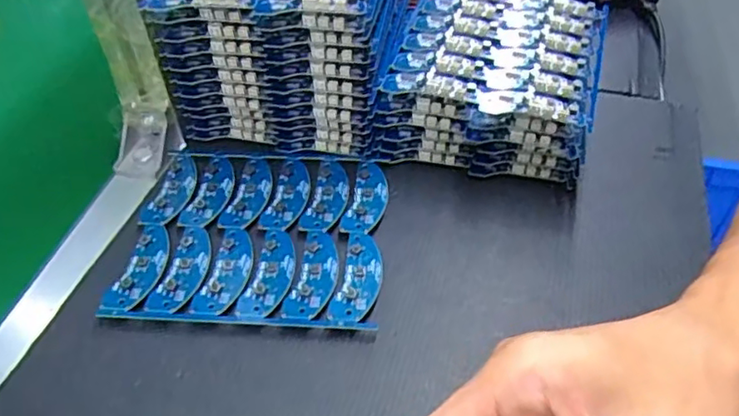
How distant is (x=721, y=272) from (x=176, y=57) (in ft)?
1.070

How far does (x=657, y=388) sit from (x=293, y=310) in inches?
8.08

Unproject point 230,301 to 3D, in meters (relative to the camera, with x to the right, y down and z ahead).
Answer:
(-0.080, 0.054, 0.345)

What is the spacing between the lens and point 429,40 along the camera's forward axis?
431 millimetres

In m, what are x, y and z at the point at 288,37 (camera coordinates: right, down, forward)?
(-0.050, -0.105, 0.367)

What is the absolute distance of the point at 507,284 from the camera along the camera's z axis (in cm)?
36.2

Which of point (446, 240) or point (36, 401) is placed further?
point (446, 240)

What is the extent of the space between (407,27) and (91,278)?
0.276m

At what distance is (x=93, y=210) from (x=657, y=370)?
1.202ft

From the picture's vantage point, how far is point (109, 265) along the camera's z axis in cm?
37.5

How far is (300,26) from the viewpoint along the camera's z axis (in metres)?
0.358

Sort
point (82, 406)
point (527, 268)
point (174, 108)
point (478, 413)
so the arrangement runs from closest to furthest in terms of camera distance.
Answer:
point (478, 413)
point (82, 406)
point (527, 268)
point (174, 108)

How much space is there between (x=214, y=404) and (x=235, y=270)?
80mm

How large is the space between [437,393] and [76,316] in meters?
0.213

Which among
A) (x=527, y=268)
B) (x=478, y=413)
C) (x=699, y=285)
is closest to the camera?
(x=478, y=413)

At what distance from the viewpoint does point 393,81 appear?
0.402 meters

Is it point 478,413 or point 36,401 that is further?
point 36,401

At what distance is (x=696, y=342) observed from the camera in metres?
0.196

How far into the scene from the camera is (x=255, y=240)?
1.237ft

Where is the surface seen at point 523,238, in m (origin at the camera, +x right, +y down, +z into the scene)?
(0.099, 0.020, 0.387)

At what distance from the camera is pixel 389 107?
0.404 metres

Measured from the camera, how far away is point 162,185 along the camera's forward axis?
1.342 feet

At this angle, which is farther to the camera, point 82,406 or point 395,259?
point 395,259
